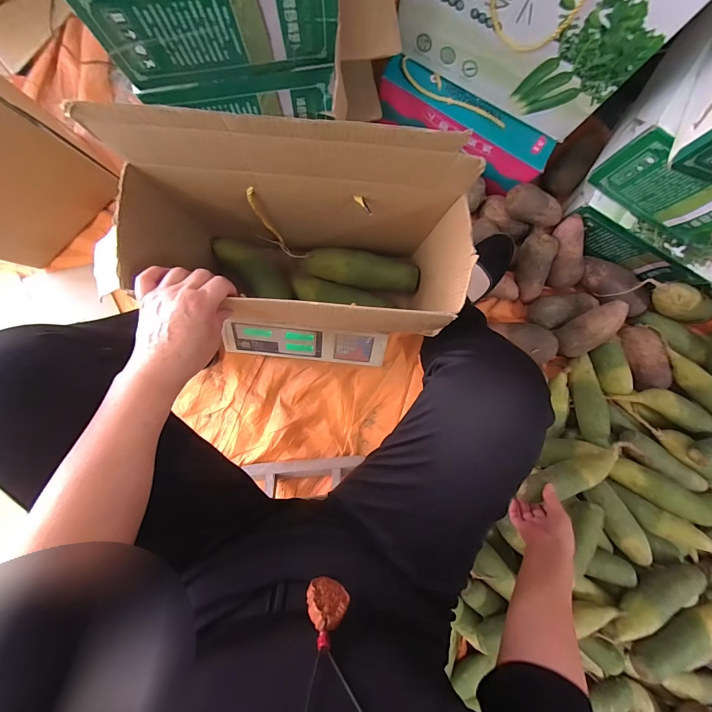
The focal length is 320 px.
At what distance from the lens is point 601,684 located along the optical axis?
25.67 inches

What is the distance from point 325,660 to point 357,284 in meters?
0.47

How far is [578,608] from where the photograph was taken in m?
0.61

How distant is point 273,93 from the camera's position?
466 millimetres

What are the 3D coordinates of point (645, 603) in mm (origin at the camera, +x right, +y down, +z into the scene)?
(521, 445, 584)

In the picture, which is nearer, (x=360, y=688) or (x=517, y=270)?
(x=360, y=688)

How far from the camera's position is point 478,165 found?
0.29 meters

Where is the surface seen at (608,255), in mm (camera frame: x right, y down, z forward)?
(537, -215, 690)

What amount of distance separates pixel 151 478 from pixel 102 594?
3.50 inches

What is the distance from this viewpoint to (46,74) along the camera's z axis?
0.67 metres

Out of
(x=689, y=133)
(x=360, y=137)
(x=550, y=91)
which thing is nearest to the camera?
(x=360, y=137)

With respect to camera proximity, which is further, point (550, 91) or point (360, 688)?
point (550, 91)

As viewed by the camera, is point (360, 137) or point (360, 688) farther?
point (360, 137)

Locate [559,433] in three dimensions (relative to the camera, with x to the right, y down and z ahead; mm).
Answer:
(431, 164, 688)

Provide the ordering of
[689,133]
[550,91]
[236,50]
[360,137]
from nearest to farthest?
[360,137] < [236,50] < [689,133] < [550,91]

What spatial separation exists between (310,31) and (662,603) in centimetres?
104.0

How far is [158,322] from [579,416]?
770 millimetres

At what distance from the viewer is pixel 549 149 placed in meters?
0.59

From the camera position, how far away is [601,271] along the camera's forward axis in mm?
696

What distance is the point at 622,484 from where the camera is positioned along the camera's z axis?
2.210 ft

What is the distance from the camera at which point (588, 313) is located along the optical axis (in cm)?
67.4

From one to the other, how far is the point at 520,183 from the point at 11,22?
1125 millimetres

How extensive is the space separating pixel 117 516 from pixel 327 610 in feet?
0.62
